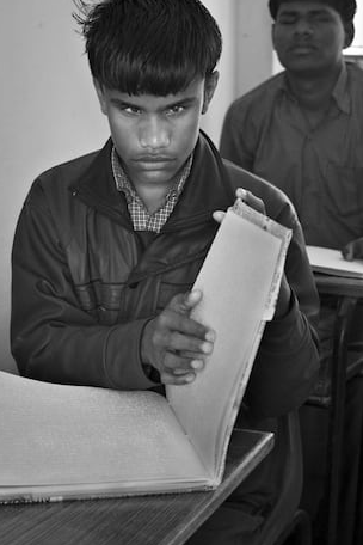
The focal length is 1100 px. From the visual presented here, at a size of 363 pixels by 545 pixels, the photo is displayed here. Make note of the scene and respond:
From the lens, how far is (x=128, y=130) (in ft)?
5.08

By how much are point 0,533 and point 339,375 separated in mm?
1214

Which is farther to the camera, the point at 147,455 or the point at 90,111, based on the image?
the point at 90,111

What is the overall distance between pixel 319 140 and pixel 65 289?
1.50 m

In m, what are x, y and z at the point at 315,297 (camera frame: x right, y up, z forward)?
(0.21, -0.04, 1.72)

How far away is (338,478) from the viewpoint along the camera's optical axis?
7.56 ft

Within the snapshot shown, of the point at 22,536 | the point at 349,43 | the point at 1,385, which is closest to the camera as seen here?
the point at 22,536

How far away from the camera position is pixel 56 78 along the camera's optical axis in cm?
269

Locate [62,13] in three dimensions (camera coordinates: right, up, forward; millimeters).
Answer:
(-289, 627, 2677)

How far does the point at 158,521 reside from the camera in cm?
117

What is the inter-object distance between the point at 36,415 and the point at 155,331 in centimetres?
19

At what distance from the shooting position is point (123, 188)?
5.54 feet

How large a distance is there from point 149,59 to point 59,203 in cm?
28

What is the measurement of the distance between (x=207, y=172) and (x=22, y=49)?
98cm

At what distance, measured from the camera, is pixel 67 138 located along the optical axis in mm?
2784

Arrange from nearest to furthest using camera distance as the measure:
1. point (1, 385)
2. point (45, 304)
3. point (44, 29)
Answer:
1. point (1, 385)
2. point (45, 304)
3. point (44, 29)

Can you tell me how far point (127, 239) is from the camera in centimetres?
165

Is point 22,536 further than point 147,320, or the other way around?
point 147,320

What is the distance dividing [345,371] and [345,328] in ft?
0.34

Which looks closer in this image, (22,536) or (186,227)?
(22,536)

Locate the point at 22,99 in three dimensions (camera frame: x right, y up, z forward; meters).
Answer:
(-0.37, 0.40, 2.53)

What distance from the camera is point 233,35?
3946 millimetres

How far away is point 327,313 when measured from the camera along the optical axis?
8.37 ft
